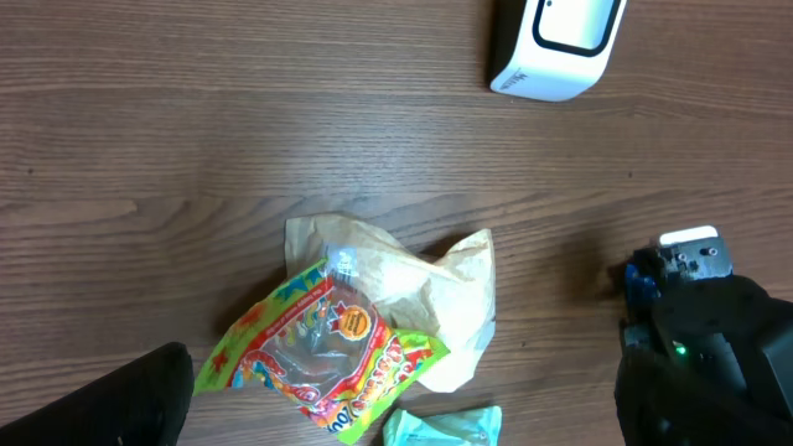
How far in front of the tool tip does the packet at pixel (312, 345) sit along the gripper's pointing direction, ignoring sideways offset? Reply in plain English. Measured along the approach axis, the fingertips are short of the packet at pixel (312, 345) by 15.2 centimeters.
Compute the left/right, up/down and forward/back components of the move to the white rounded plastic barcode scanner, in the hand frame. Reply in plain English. For the tool tip to get to the white rounded plastic barcode scanner, move it 12.8 centimeters to the right, 6.7 centimeters up and 29.2 centimeters forward.
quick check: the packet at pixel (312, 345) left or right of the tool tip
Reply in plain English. To grasp the packet at pixel (312, 345), the jaws have to slide left.
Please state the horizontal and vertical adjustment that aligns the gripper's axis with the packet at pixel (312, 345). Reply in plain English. In the gripper frame, pointing the fingers straight at the packet at pixel (312, 345) calls for a shift of 6.1 centimeters to the left and 13.4 centimeters down.
